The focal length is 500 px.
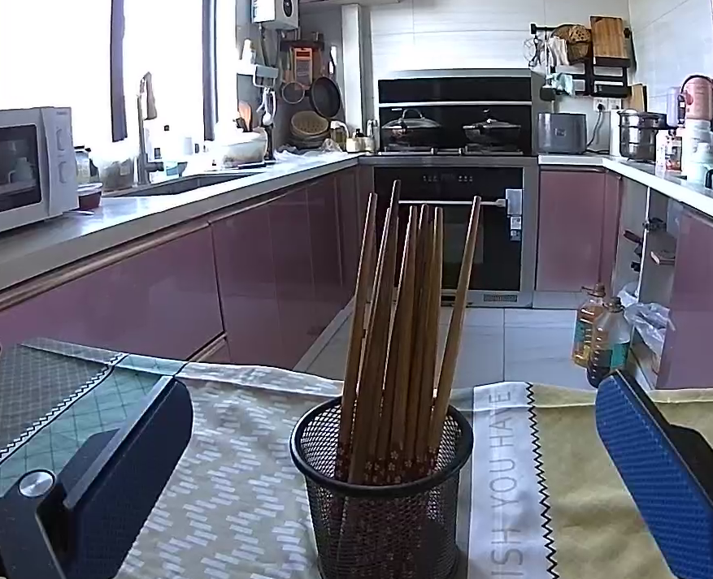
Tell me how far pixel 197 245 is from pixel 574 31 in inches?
94.75

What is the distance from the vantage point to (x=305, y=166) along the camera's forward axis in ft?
6.365

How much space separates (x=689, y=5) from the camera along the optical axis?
1422mm

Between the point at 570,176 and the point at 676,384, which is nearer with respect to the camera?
the point at 676,384

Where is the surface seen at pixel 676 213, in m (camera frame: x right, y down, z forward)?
(0.990, -0.219, 1.312)

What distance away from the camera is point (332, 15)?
2.705m

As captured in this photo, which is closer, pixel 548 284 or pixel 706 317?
pixel 706 317

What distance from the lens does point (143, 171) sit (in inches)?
63.11

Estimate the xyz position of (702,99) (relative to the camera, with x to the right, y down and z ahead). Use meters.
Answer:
(1.222, -0.650, 1.360)

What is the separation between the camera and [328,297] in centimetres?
222.2

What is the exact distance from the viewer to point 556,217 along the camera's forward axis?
2.272 m

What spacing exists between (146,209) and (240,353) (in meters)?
0.528

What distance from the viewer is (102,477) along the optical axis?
76mm

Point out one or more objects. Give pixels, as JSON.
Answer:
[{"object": "oven", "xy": [454, 233]}]

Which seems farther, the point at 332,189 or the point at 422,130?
the point at 422,130

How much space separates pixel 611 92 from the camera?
7.952 feet

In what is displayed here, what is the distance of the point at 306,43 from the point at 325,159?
1027mm

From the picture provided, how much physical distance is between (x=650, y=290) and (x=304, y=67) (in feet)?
7.257
